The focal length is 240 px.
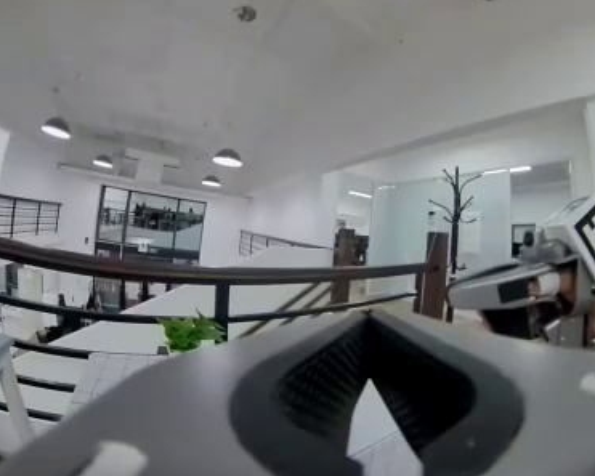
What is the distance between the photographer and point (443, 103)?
64.34 inches

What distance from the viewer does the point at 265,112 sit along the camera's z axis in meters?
4.375

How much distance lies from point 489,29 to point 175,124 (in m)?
5.995

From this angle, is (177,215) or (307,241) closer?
(307,241)

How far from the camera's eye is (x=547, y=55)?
782mm

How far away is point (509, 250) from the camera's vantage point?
258.0 centimetres

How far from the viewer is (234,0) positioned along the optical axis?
6.609ft

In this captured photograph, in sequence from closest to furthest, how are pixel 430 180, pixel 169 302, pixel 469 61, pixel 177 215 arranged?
pixel 469 61 → pixel 169 302 → pixel 430 180 → pixel 177 215

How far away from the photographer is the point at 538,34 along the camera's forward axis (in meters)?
0.795

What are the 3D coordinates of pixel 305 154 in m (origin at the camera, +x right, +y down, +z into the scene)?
(0.100, -1.382, 3.887)

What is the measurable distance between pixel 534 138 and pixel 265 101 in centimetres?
448.9

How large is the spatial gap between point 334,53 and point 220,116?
285.2 cm

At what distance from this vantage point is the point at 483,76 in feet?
4.162

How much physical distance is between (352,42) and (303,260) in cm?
285.6

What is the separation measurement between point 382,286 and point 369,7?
452.4 centimetres

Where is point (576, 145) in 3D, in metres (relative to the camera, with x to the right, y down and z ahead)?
(3.482, -1.057, 1.609)

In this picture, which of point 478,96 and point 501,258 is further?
point 501,258

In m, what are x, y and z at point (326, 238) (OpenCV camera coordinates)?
(0.478, 0.006, 4.080)

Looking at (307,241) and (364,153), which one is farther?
(307,241)

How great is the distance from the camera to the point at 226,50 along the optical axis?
9.336 ft

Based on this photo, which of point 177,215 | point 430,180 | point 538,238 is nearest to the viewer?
point 538,238

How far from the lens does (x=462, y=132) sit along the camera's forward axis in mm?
1574

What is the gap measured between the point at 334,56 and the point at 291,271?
306.7cm
